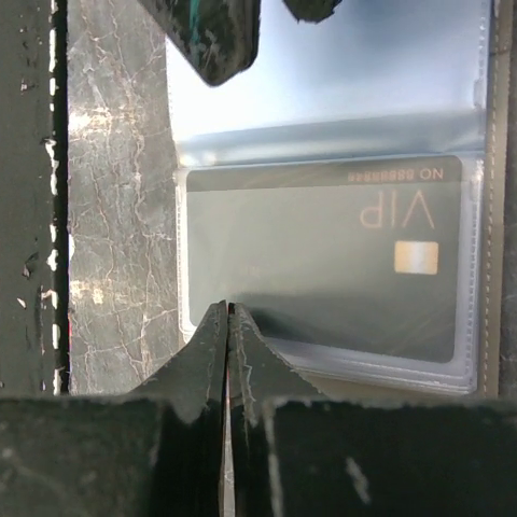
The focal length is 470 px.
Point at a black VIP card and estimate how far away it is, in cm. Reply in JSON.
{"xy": [322, 239], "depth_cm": 13.8}
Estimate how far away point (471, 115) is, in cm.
11.9
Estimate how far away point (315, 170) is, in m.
0.138
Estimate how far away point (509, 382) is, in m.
0.128
